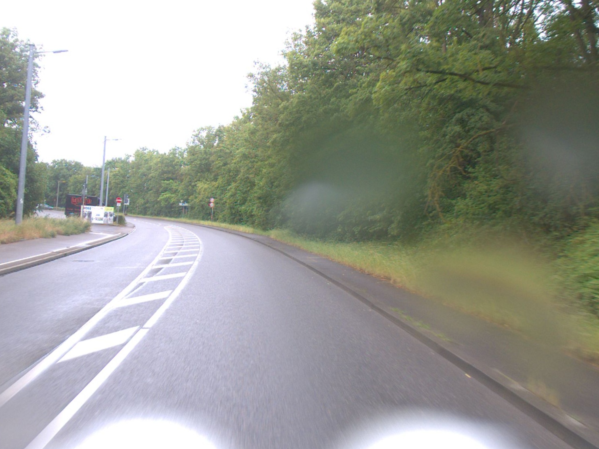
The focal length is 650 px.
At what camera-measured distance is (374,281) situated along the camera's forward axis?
15.8 metres

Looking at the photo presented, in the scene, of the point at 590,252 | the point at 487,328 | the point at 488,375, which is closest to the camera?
the point at 488,375

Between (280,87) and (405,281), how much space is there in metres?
33.1

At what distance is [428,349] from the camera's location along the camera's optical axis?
804 cm

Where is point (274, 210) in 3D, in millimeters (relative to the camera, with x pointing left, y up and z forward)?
(2080, 1092, 54505)

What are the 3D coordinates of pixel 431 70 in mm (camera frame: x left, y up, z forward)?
(-3169, 3532, 15776)

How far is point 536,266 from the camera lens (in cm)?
1644

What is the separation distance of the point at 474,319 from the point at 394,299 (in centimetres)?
271

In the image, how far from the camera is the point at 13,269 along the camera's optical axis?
17151 millimetres

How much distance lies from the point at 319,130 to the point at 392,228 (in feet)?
39.4

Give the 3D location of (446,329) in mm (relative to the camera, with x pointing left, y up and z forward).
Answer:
(-1977, -1349, 8878)

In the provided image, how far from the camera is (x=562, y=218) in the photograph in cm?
1605

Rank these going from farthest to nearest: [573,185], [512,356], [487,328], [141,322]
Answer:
[573,185]
[141,322]
[487,328]
[512,356]

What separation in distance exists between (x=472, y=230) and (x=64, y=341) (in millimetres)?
14348

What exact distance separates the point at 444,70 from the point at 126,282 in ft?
29.7

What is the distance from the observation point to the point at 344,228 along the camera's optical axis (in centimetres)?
3562

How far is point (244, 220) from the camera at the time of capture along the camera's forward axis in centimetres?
7388

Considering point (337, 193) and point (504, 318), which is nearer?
point (504, 318)

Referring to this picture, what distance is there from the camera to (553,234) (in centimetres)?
1555

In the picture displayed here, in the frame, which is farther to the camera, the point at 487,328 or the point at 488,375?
the point at 487,328

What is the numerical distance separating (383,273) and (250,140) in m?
59.7

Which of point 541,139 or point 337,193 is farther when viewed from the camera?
point 337,193

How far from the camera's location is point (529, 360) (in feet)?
23.1
